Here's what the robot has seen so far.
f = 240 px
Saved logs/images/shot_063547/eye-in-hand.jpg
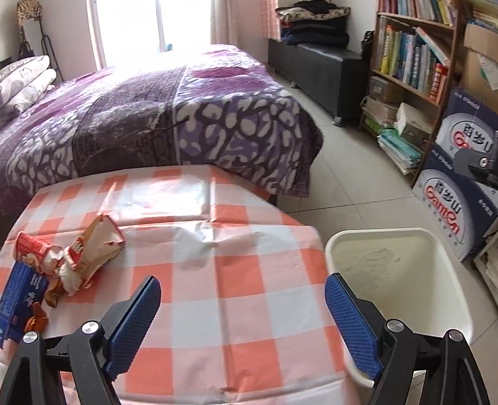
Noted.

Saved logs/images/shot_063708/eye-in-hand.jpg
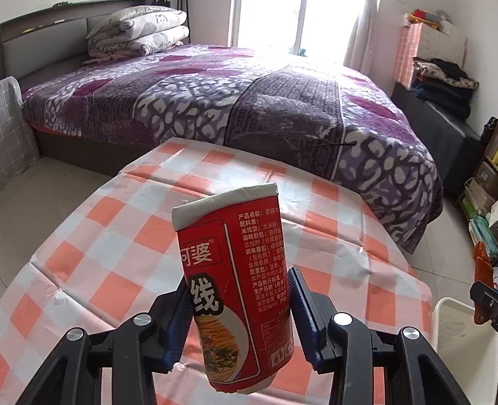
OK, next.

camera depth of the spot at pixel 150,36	123.4 centimetres
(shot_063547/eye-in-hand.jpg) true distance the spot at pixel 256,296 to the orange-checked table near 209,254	8.1 centimetres
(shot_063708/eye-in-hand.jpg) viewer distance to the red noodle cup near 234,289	9.0 centimetres
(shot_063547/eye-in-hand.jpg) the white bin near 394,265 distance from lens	37.7 centimetres
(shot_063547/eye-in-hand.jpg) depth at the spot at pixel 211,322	23.5 centimetres
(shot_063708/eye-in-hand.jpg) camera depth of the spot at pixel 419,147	50.3 centimetres
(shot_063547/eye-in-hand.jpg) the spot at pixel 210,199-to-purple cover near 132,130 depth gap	6.9 centimetres
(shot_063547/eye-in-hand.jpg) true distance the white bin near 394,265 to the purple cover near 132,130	59.7 centimetres
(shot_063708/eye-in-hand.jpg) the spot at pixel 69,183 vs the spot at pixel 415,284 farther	the spot at pixel 69,183
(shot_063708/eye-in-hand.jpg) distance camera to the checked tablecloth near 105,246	29.9 centimetres
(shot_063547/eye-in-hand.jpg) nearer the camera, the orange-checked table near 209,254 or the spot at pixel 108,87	the orange-checked table near 209,254
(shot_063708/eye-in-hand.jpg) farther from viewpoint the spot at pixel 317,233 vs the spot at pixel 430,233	the spot at pixel 430,233
